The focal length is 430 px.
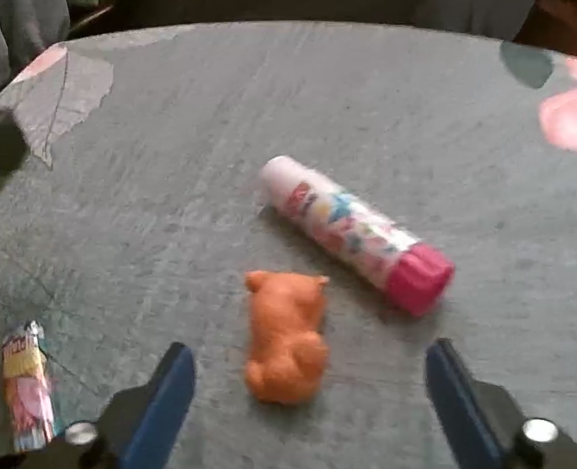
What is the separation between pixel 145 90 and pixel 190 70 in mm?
35

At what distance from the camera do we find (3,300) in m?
0.166

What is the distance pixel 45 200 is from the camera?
0.206 metres

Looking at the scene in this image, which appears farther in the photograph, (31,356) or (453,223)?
(453,223)

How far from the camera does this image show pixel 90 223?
0.191m

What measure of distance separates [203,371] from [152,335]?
1.01 inches

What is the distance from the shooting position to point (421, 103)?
0.755 feet

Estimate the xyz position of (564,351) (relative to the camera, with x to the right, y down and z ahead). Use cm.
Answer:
(10.1, 4.3, 12.8)

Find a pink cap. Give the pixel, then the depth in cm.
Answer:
(420, 279), 13.2 cm

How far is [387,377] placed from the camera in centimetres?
13.2

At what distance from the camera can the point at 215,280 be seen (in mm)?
164

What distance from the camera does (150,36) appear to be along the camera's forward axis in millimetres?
331

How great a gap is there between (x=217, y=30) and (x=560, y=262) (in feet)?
0.996

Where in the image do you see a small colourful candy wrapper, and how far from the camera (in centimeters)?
(27,387), 12.7 centimeters

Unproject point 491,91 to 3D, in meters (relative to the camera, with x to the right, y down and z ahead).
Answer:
(0.128, -0.092, 0.238)

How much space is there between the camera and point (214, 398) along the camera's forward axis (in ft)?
0.437

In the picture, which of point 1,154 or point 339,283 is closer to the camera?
point 1,154

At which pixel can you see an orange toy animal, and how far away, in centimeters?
[286, 346], 12.2 centimeters

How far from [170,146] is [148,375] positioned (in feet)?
0.423

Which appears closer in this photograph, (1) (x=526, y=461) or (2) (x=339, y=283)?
(1) (x=526, y=461)
